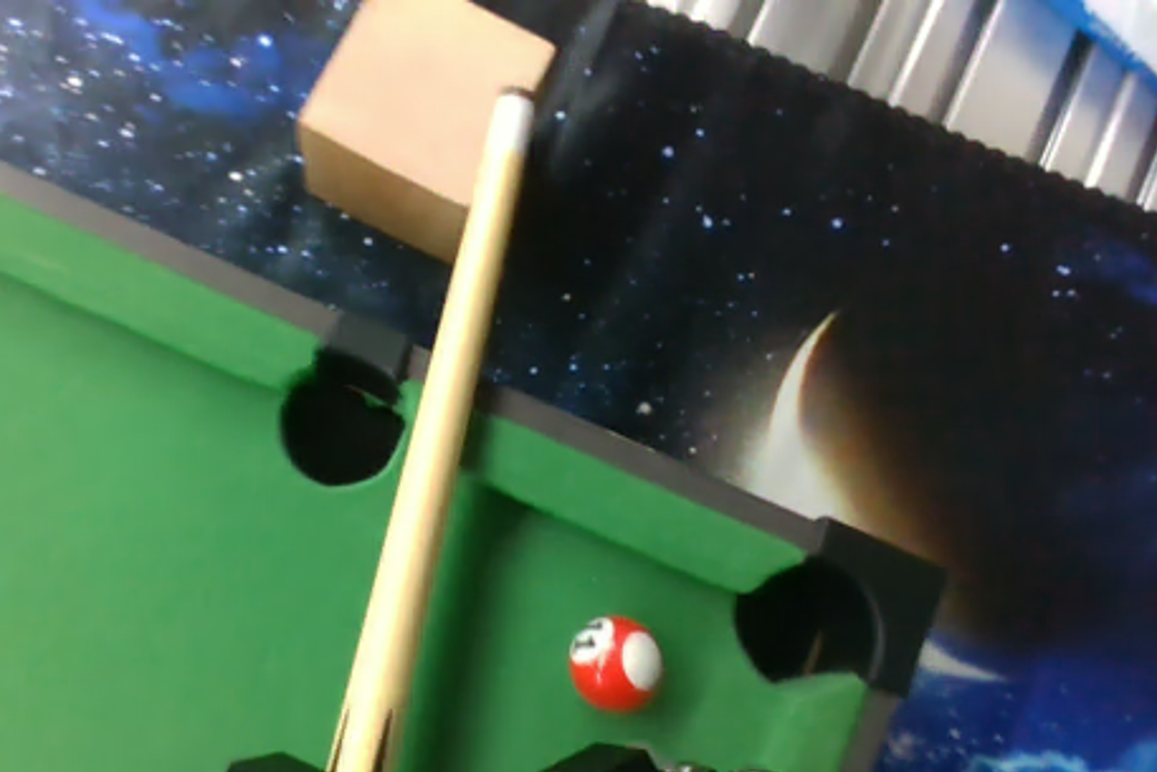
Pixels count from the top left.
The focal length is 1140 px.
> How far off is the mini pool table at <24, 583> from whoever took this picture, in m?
Somewhere near 0.32 m.
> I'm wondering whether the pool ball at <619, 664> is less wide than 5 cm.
Yep
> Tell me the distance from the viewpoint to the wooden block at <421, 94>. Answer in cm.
About 34 cm from the camera.
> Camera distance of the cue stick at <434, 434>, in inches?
It's 12 in away.
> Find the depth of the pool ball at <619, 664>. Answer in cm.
Its depth is about 30 cm.
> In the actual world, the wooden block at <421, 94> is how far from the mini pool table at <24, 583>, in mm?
Straight line: 181 mm.
